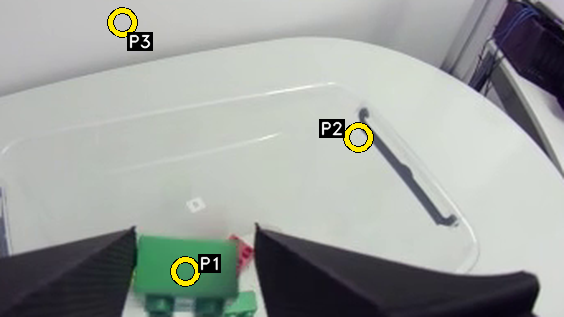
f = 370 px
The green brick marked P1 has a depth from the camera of ten centimetres.
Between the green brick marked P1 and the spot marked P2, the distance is twenty-four centimetres.
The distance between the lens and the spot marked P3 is forty-eight centimetres.
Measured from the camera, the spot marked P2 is thirty-two centimetres away.
